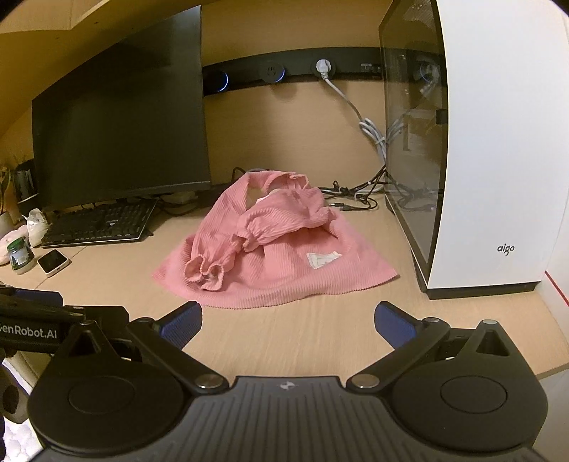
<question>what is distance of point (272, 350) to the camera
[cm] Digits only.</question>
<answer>27.8</answer>
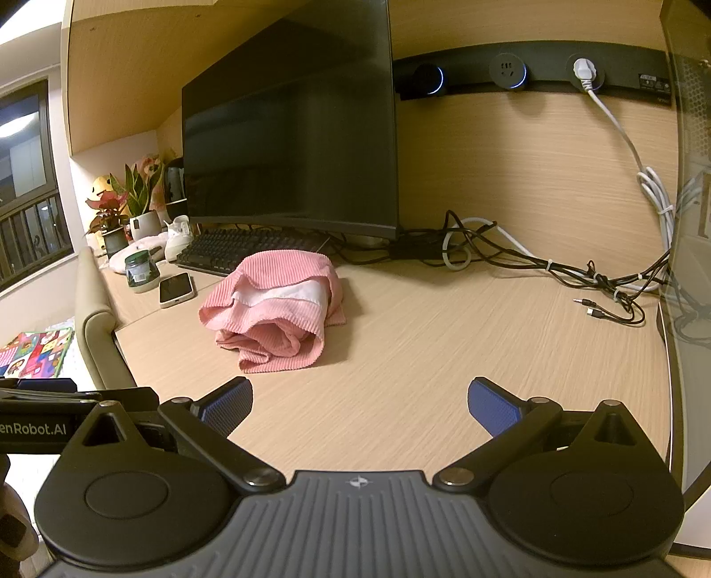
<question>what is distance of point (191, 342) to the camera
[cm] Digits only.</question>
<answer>45.1</answer>
